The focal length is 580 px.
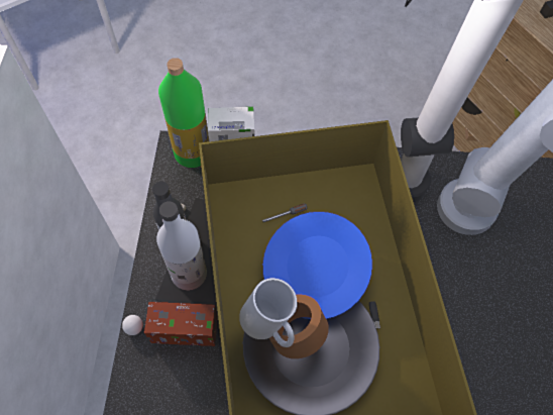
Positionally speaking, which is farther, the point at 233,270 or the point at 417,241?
the point at 233,270

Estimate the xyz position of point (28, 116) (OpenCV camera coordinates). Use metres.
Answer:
(-0.563, -0.206, 1.304)

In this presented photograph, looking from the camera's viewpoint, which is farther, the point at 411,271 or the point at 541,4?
the point at 541,4

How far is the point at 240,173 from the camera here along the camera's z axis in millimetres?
1308

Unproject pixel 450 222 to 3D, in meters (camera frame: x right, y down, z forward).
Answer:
(0.382, 0.033, 1.274)

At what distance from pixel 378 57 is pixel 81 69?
1306mm

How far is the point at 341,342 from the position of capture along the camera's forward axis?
1.17 metres

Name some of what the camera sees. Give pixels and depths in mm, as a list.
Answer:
- box (182, 323): 1102 mm
- bottle (184, 113): 1166 mm
- plate (321, 260): 1200 mm

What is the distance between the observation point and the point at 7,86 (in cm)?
119.6

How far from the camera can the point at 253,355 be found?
1139 millimetres

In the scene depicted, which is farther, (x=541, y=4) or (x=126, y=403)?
(x=541, y=4)

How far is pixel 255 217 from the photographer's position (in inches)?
50.96

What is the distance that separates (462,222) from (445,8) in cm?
176.8

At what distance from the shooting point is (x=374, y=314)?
3.892 feet

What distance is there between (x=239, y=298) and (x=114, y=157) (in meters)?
1.29

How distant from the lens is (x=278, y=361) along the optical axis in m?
1.15

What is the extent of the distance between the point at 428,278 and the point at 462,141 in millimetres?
1407

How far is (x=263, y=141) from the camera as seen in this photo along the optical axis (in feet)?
3.97
